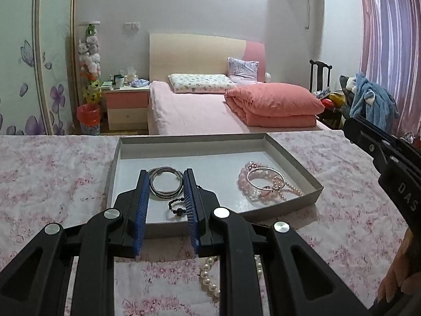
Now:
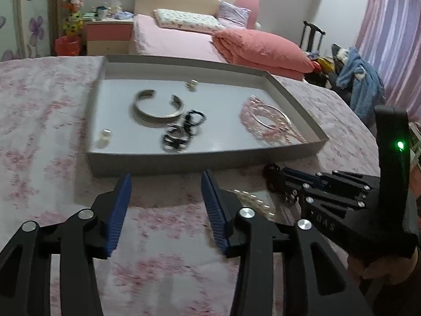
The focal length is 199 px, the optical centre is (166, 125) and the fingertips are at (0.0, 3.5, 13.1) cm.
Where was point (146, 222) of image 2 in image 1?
[151, 272]
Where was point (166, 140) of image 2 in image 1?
[170, 209]
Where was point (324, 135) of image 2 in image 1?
[319, 184]
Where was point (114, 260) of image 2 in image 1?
[125, 297]
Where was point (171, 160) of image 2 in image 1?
[173, 227]
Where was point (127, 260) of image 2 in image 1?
[135, 298]
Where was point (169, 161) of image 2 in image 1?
[171, 227]
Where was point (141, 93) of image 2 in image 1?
[151, 171]
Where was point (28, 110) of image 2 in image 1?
[58, 184]
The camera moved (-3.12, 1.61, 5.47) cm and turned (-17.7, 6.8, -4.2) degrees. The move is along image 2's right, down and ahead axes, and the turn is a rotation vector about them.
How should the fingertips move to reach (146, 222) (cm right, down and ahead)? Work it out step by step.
Match in image 1: (151, 272)
Lens distortion: too large to triangulate
Depth by eye ≈ 15.0 cm
Right of the camera ≈ -1.6 cm
Down from the camera ≈ 7.9 cm
Offset = (right, down, depth) − fingertips = (-1.6, 7.9, 15.0) − (0.0, 3.5, 13.1) = (-1.6, 4.4, 1.9) cm
If I closed now, would that point be between the fingertips? no
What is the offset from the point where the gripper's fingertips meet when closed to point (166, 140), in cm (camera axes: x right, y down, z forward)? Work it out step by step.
Match in image 1: (170, 209)
Lens distortion: small
Without the rotation = (170, 209) rotated by (17.7, -6.8, 4.2) degrees = (143, 143)
Disparity in x = 143 − 166 = -23 px
Pixels from centre = 143 − 166 = -23 px
Depth = (focal length × move right − pixels from centre × move ahead) / disparity = (199 × (-3.12) − (-23) × 5.47) / (-23) = (-620.88 − (-125.81)) / (-23) = -495.07 / (-23) = 21.5 cm
Right of the camera = (x − centre x) × depth / focal length = (166 − 166) × 21.5 / 199 = 0.0 cm
Down from the camera = (y − centre y) × depth / focal length = (140 − 125) × 21.5 / 199 = 1.6 cm
Offset = (right, down, depth) − fingertips = (0.0, 1.6, 21.5) − (0.0, 3.5, 13.1) = (0.0, -1.9, 8.4) cm
If I closed now, would that point be between the fingertips? no
